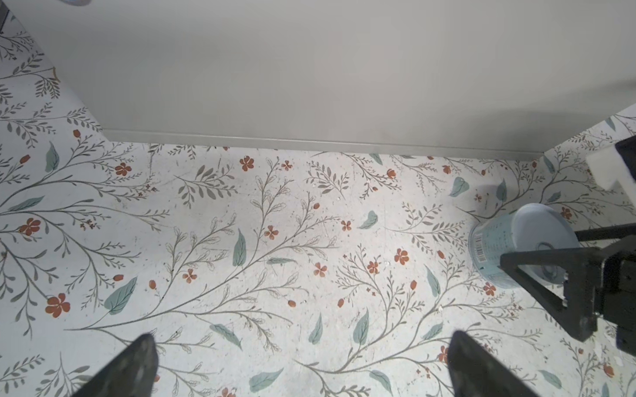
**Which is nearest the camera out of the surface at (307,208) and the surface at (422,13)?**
The surface at (422,13)

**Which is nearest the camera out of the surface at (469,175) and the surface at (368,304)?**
The surface at (368,304)

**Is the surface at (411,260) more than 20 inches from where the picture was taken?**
No

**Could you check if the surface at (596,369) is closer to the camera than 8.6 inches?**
No

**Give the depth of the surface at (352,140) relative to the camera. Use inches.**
Approx. 13.4 inches

